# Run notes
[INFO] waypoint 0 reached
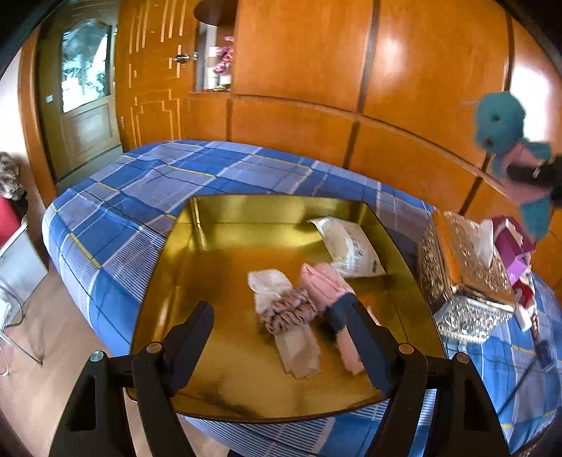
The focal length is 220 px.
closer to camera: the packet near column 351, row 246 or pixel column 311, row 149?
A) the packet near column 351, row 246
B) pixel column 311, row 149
A) the packet near column 351, row 246
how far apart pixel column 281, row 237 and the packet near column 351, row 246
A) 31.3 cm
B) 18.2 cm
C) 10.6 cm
C) 10.6 cm
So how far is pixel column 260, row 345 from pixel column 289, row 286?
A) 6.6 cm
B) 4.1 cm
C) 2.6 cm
A) 6.6 cm
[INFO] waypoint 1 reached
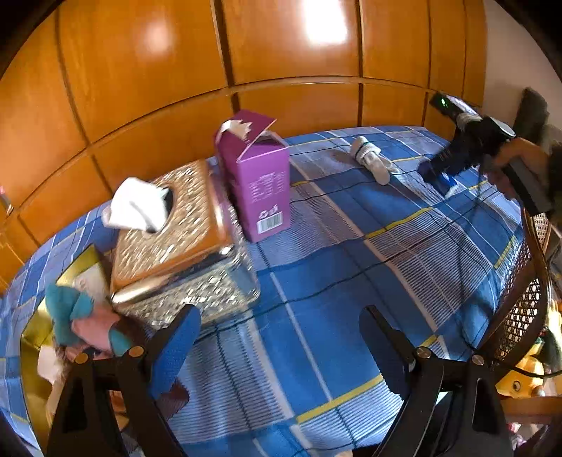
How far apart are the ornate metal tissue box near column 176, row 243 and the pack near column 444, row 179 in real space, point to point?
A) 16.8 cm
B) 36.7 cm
B) 36.7 cm
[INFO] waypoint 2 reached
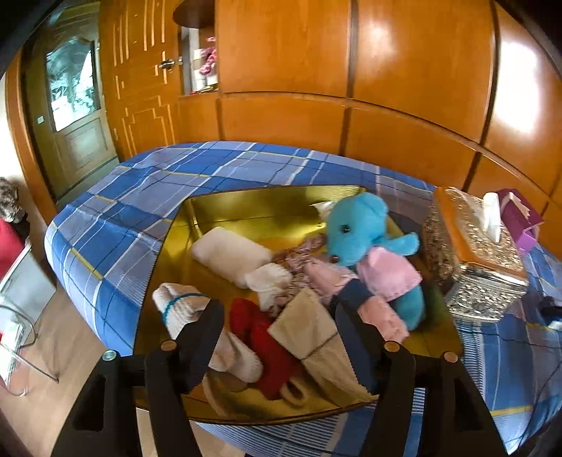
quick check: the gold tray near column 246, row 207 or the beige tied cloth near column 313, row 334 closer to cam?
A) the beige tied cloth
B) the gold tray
A) the beige tied cloth
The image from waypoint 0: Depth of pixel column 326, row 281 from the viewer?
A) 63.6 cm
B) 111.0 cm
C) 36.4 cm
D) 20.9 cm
D) 20.9 cm
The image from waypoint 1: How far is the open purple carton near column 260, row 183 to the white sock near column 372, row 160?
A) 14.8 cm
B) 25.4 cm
B) 25.4 cm
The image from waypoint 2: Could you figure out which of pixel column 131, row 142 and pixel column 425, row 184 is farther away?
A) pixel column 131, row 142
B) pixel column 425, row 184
A) pixel column 131, row 142
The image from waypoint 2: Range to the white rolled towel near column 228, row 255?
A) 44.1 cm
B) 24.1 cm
B) 24.1 cm
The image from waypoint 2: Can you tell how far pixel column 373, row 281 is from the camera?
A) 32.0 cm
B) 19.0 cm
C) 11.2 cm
B) 19.0 cm
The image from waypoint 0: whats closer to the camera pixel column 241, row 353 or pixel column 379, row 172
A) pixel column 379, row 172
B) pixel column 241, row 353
B) pixel column 241, row 353
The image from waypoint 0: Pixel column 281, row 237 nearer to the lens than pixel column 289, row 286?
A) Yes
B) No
B) No
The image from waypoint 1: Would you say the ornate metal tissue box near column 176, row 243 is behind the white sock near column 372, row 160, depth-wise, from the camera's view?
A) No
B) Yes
A) No
